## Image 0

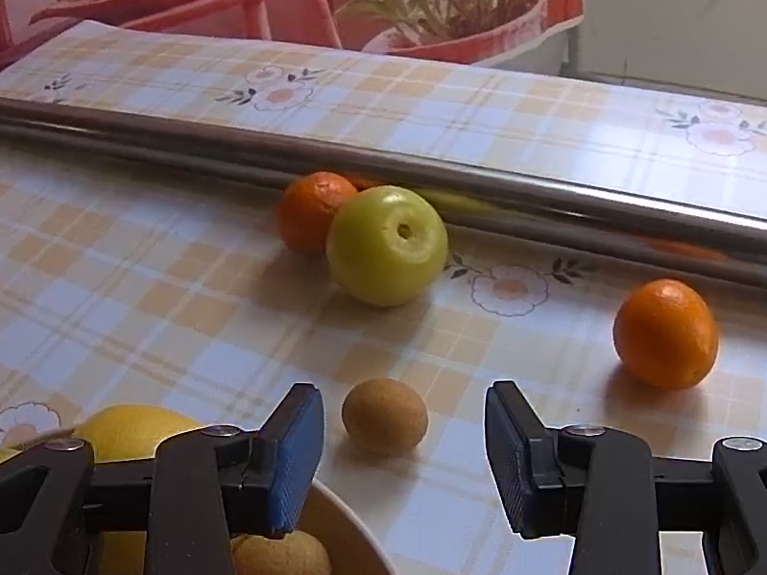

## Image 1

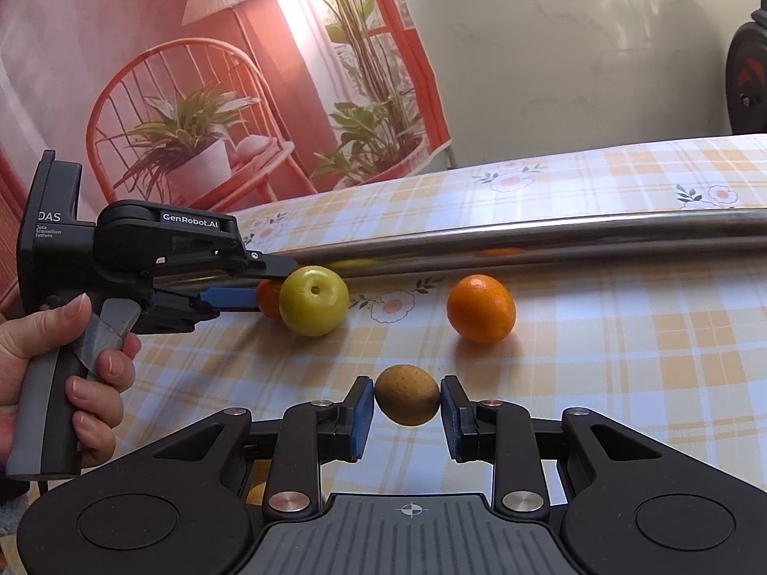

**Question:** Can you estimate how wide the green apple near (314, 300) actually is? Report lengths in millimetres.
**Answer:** around 48 mm

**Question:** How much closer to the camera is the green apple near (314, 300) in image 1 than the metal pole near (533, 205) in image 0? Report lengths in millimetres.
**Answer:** 52 mm

